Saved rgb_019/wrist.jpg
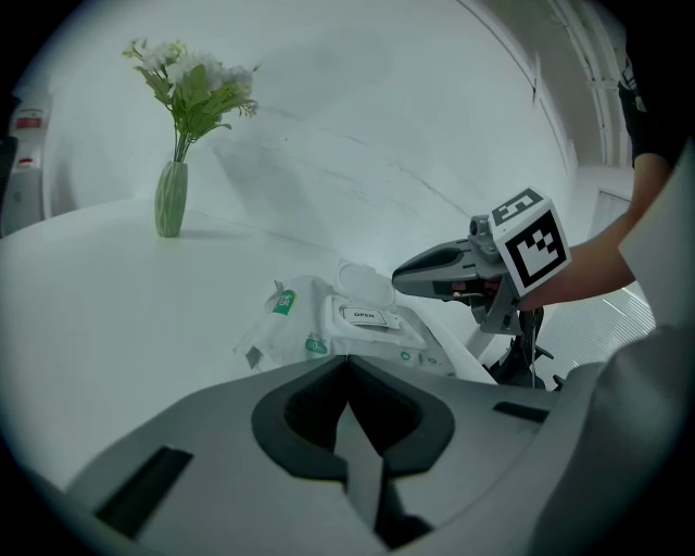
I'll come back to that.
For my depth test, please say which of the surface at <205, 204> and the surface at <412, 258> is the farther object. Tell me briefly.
The more distant is the surface at <205, 204>.
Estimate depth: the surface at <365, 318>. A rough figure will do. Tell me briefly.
Looks like 0.14 m.
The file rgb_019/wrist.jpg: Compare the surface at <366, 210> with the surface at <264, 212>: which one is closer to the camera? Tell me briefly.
The surface at <264, 212>.
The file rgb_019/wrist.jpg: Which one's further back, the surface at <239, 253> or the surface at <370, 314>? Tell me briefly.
The surface at <239, 253> lies farther out.
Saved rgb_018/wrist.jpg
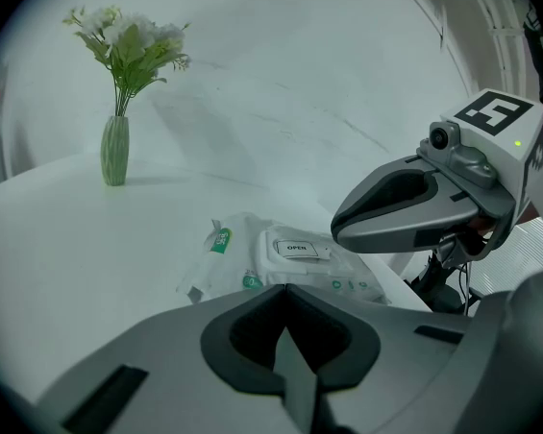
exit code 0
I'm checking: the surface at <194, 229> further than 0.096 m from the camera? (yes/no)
yes
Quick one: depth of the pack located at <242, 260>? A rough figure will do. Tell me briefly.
Approximately 0.11 m.
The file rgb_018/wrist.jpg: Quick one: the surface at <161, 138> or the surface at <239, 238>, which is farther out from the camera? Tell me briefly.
The surface at <161, 138> is deeper.
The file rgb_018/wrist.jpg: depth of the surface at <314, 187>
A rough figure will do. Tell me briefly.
Somewhere near 0.56 m.
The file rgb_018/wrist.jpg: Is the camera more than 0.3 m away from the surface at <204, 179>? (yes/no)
yes
